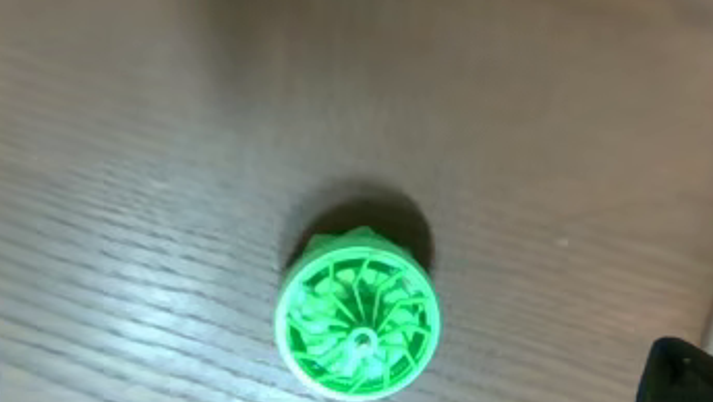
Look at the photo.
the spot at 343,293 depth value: 8.3 in
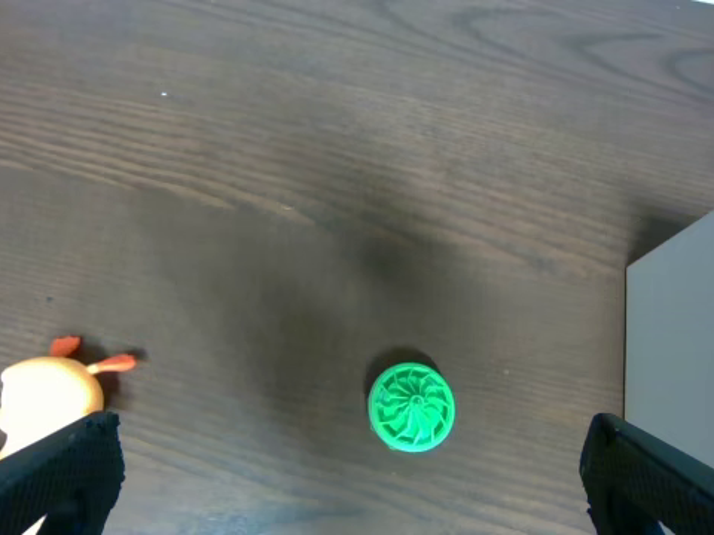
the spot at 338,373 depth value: 12.5 in
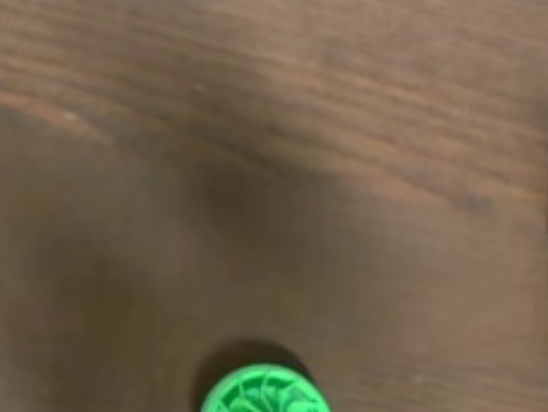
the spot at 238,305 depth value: 13.3 in
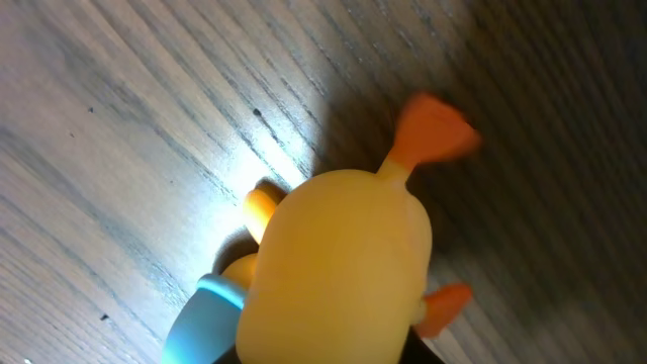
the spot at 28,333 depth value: 5.5 in
